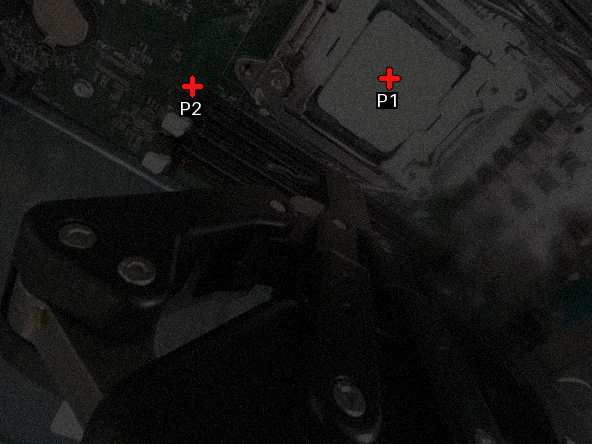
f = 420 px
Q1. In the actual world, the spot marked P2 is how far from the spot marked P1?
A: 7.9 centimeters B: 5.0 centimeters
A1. A

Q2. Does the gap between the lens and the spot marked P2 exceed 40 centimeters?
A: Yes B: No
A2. B

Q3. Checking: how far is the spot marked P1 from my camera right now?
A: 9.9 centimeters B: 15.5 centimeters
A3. B

